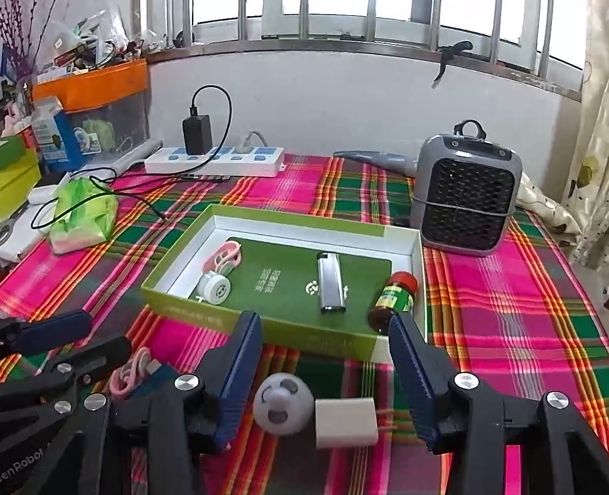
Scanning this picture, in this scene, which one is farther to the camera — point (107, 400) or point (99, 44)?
point (99, 44)

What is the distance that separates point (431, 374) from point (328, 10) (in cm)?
73.7

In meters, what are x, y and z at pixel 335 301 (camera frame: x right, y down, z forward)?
(0.026, 0.047, 0.277)

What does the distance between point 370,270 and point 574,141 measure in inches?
27.54

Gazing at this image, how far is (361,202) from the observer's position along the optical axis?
17.44 inches

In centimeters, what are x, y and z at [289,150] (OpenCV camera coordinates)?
(-3.6, -22.0, 71.0)

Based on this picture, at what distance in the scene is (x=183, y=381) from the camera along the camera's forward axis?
7.7cm

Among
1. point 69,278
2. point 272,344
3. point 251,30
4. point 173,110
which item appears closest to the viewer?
point 272,344

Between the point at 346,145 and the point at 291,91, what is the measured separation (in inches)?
6.73

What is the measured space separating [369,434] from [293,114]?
0.638 m

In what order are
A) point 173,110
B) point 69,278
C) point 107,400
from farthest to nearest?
point 173,110
point 69,278
point 107,400

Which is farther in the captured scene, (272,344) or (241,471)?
(272,344)

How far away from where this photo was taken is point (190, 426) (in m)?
0.067

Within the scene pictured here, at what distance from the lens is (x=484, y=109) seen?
57.5 centimetres

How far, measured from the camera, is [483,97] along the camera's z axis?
0.562m

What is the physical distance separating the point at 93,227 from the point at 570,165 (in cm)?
98.4

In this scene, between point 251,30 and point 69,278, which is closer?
point 69,278

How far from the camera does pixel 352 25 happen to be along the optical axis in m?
0.571

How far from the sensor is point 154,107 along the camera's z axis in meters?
0.689

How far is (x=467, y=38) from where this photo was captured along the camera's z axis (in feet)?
1.748

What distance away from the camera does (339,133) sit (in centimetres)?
67.1

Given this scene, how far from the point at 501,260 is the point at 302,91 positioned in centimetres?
51.7

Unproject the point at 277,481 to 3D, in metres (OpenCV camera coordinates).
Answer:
(-0.019, 0.148, 0.164)
